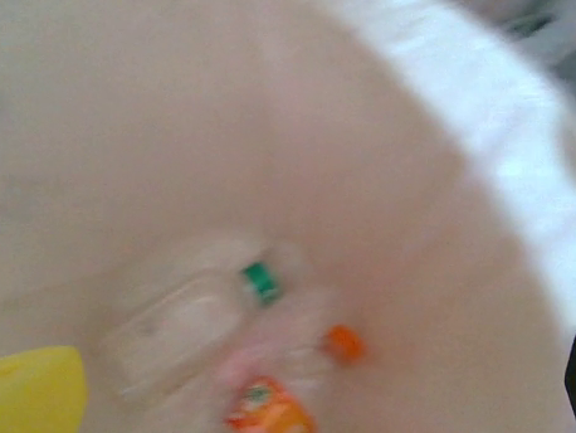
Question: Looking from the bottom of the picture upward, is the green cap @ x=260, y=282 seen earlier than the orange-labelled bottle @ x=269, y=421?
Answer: no

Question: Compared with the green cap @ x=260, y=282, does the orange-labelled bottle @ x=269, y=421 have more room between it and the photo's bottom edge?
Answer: no

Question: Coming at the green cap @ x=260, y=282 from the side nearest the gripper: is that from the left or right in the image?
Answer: right

